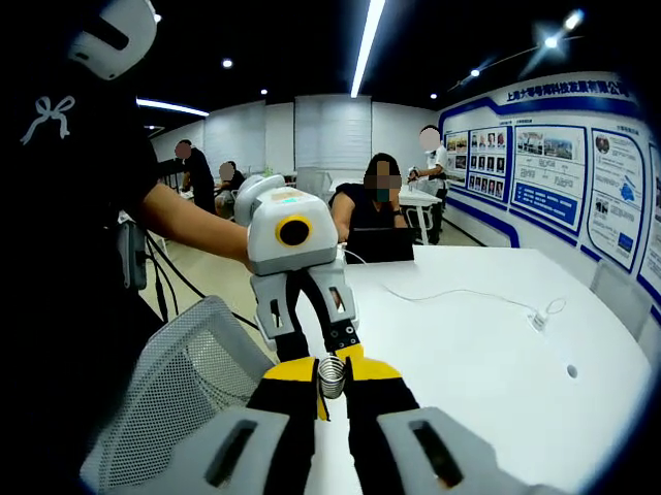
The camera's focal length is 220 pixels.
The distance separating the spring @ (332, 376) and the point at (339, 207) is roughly 39.9 inches.
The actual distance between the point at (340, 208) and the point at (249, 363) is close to 35.1 inches.
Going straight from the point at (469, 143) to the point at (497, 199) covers 46.6 inches.
